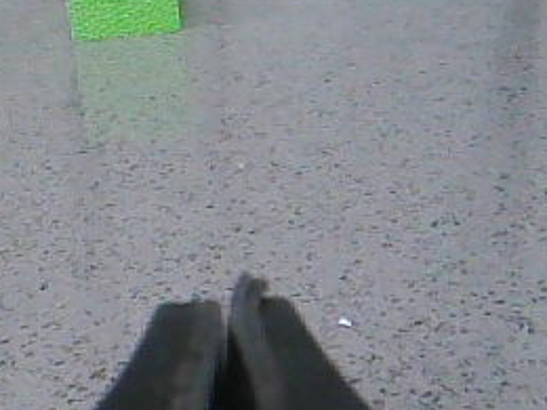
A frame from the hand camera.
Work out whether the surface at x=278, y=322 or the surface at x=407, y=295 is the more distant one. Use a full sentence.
Comparing the surface at x=407, y=295 and the surface at x=278, y=322, the more distant object is the surface at x=407, y=295.
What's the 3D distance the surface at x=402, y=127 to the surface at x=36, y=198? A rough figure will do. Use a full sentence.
Measured in 3D, the distance from the surface at x=402, y=127 to the surface at x=36, y=198 is 148 mm.
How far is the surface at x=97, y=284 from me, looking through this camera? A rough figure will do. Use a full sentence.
From the look of it, the surface at x=97, y=284 is 322 mm from the camera.
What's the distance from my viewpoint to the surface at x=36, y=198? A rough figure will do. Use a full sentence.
The distance from the camera to the surface at x=36, y=198 comes out to 383 mm.
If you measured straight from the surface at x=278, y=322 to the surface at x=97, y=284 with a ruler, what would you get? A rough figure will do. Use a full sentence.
A string stretched from the surface at x=278, y=322 to the surface at x=97, y=284 would measure 217 mm.
